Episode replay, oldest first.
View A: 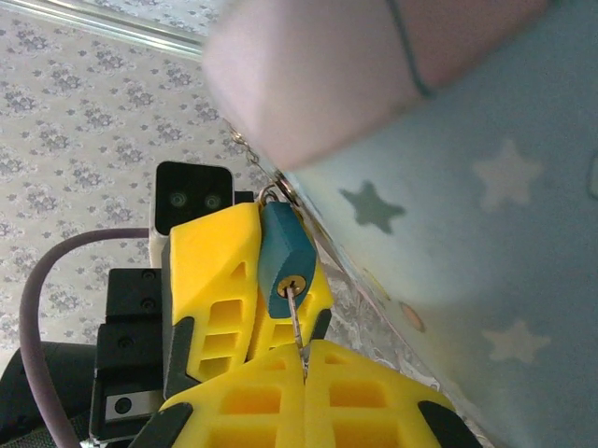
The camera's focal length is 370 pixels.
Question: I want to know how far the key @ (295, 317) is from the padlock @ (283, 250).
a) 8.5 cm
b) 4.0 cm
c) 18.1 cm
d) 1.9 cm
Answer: d) 1.9 cm

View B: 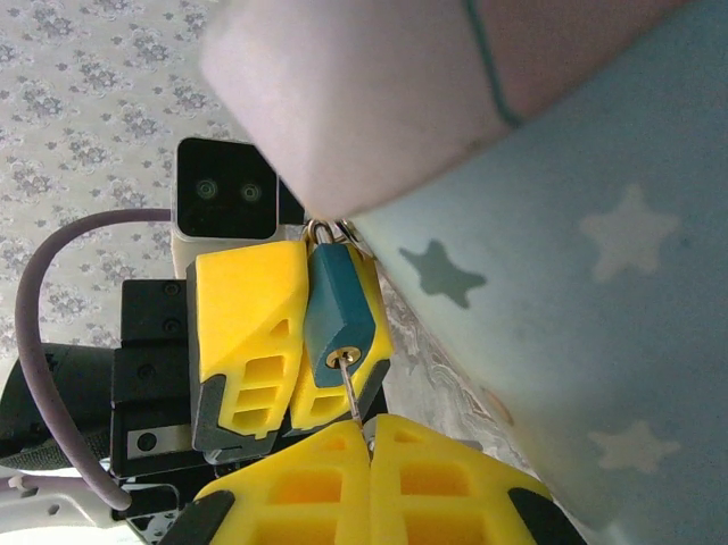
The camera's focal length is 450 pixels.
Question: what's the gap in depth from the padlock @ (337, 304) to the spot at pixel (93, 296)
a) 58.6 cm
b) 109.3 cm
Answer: a) 58.6 cm

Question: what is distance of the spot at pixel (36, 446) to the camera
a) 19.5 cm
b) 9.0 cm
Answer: a) 19.5 cm

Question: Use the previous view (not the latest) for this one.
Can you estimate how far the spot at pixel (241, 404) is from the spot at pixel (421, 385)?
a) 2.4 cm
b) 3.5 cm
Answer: b) 3.5 cm

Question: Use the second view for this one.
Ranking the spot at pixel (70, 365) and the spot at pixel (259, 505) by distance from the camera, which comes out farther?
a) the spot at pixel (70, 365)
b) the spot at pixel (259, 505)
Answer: a) the spot at pixel (70, 365)

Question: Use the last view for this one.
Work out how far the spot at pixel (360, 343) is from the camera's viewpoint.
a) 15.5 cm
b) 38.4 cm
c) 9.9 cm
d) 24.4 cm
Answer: c) 9.9 cm

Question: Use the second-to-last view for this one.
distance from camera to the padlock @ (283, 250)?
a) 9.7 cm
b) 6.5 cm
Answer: a) 9.7 cm

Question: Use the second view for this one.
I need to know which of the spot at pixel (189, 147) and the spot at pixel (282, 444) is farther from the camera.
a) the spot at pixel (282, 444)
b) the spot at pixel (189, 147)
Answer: b) the spot at pixel (189, 147)

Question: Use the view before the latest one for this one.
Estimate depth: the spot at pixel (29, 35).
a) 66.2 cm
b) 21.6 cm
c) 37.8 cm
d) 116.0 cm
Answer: a) 66.2 cm

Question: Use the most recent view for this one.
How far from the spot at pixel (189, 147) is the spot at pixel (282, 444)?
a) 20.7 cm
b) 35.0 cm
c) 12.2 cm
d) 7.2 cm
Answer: c) 12.2 cm

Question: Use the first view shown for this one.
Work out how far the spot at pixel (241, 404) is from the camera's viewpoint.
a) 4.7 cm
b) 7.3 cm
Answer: b) 7.3 cm

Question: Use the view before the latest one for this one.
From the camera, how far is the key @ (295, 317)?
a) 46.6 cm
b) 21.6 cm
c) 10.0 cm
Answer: c) 10.0 cm

